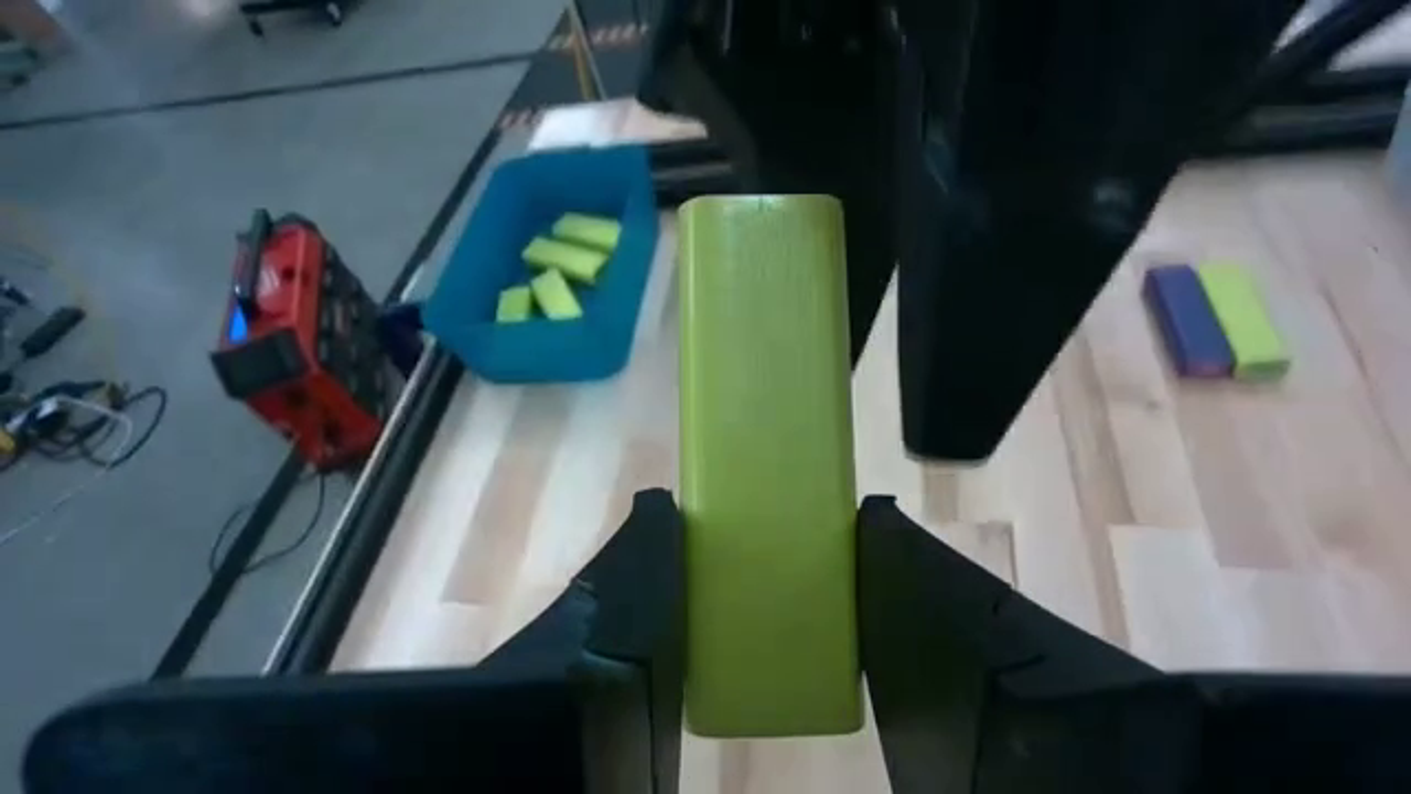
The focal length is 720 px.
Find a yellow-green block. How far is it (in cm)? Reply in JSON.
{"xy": [766, 453], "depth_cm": 10.0}
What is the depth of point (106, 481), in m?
1.824
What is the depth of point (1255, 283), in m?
0.417
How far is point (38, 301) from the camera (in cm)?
250.9
